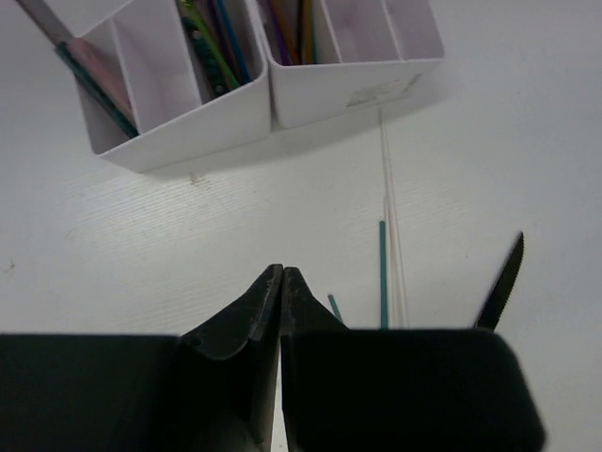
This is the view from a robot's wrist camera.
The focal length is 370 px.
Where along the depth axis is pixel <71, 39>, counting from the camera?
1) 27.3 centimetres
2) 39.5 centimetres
1
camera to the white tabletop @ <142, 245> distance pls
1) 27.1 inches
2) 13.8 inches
2
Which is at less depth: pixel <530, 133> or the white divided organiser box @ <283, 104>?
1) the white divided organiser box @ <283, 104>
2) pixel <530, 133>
1
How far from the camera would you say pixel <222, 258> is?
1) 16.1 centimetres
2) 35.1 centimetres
2
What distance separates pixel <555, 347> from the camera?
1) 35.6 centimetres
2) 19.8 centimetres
1
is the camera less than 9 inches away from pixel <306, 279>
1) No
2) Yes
1
